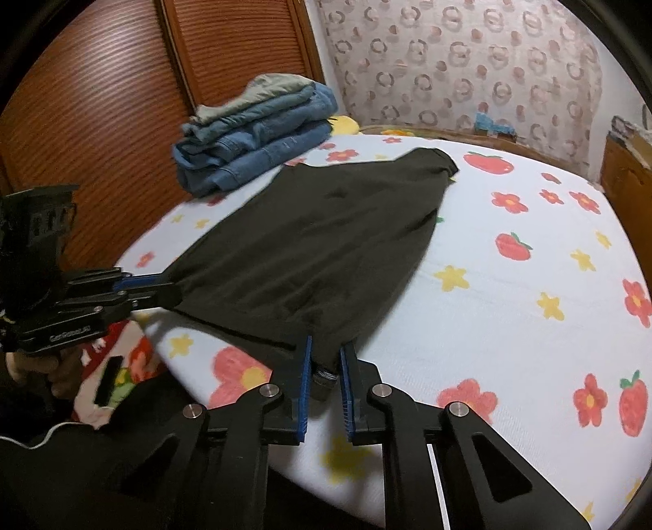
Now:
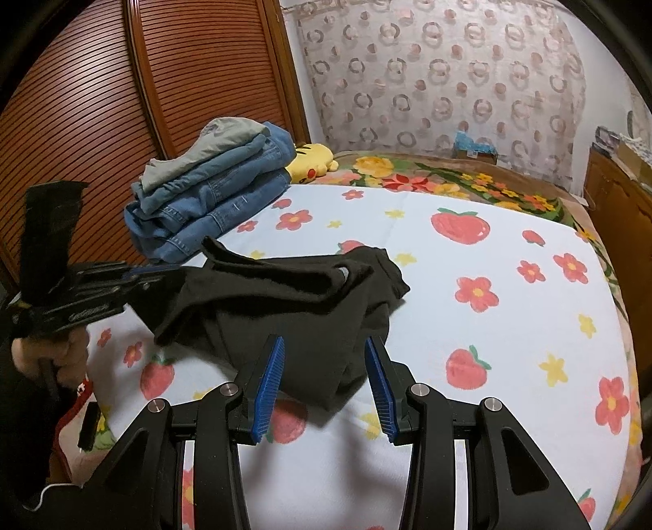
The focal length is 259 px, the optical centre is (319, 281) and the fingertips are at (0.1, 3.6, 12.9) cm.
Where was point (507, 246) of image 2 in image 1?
[529, 180]
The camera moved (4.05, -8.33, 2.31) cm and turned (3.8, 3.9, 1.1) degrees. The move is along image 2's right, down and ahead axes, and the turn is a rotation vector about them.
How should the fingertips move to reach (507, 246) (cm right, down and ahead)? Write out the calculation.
Match in image 1: (529, 180)
Lens distortion: too large to triangulate
Depth ~ 24.2 cm
Right of the camera ~ 22.0 cm
Down from the camera ~ -4.1 cm
Offset = (right, down, depth) - fingertips = (22.0, -4.1, 24.2) - (0.1, 3.6, 12.9) = (21.9, -7.7, 11.3) cm
Is that point where the fingertips would close? no
